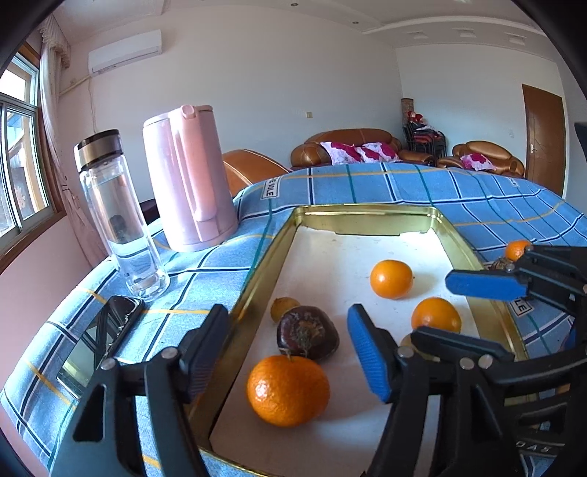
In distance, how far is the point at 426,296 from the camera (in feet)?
0.595

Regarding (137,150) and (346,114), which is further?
(346,114)

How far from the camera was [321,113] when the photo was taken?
2626 mm

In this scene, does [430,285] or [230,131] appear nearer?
[430,285]

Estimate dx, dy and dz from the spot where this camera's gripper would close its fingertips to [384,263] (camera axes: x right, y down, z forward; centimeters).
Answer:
(8.6, -2.4, 5.4)

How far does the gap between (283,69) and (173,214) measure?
2.831 m

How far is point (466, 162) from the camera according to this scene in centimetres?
230.1

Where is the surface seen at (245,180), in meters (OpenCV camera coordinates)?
(-0.227, -0.390, 1.191)

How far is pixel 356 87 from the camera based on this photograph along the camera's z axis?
2.705 meters

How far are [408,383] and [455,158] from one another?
3.819 metres

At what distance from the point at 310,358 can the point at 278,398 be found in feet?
0.147

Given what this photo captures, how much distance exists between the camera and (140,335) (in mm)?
191

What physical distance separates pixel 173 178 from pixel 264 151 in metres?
2.433

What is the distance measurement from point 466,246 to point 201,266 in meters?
0.314

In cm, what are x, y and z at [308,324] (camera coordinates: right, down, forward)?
(1.5, 5.0, 14.6)

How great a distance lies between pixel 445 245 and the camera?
0.217 meters

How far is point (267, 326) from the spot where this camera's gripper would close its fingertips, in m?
0.062

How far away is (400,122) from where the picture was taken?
344.9 cm

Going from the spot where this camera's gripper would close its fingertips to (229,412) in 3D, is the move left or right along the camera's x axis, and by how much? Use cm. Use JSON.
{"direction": "left", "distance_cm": 3.8}

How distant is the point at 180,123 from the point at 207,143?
7.4cm

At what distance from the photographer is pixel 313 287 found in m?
0.220

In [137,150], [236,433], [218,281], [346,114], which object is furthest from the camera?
[346,114]

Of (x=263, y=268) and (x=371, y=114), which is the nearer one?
(x=263, y=268)

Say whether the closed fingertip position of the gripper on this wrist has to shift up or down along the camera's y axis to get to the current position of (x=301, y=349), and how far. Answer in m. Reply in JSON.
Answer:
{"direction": "down", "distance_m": 0.029}

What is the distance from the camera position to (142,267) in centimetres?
23.4

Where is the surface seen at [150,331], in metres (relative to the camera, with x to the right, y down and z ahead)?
(-0.144, 0.086, 0.195)

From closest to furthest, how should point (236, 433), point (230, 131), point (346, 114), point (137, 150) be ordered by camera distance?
point (236, 433) → point (137, 150) → point (230, 131) → point (346, 114)
